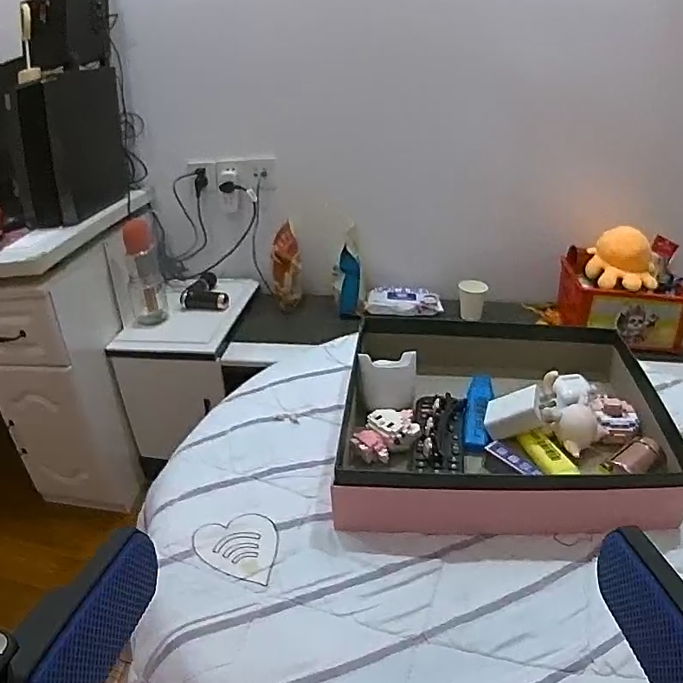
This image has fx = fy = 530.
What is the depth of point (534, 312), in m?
1.385
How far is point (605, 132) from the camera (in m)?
1.178
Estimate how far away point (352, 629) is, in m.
0.313
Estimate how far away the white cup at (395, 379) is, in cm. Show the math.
Actual size ≈ 5.2 cm
Endpoints: (360, 381), (416, 379)
Apparent size = sqrt((416 - 360)^2 + (381 - 379)^2) = 56 px
Distance = focal length * actual size / apparent size = 530 * 5.2 / 56 = 49.2 cm
